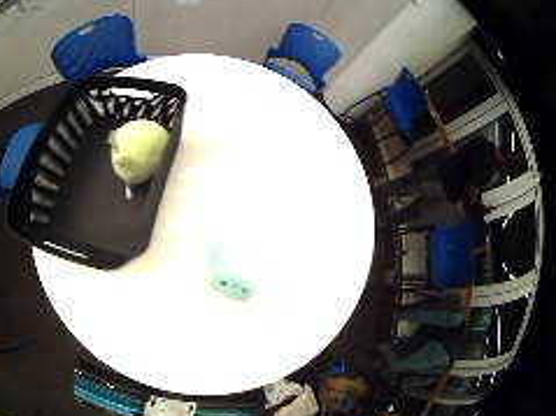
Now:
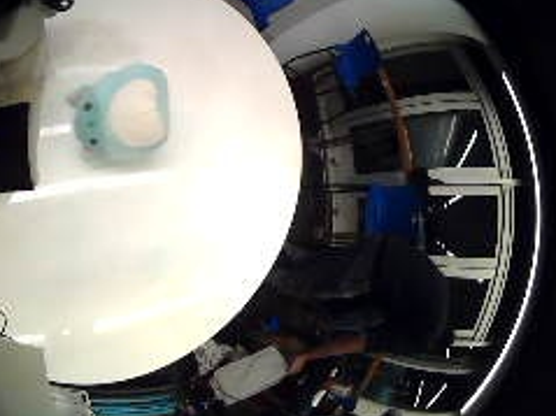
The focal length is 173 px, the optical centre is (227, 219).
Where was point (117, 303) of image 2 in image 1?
[257, 335]
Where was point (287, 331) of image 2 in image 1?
[355, 372]
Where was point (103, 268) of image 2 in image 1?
[253, 312]
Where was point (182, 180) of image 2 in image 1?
[301, 254]
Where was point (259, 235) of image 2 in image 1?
[346, 288]
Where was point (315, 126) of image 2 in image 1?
[379, 168]
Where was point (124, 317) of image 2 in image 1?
[259, 344]
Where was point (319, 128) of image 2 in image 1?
[382, 168]
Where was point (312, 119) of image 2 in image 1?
[376, 162]
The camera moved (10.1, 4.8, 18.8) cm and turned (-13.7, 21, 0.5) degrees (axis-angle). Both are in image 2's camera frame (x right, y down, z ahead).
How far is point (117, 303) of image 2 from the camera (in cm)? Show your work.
Match in image 1: (257, 335)
Lens distortion: too large to triangulate
Estimated depth ~ 22.7 cm
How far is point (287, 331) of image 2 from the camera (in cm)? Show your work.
Match in image 1: (355, 372)
Lens distortion: too large to triangulate
Estimated depth ~ 101.7 cm
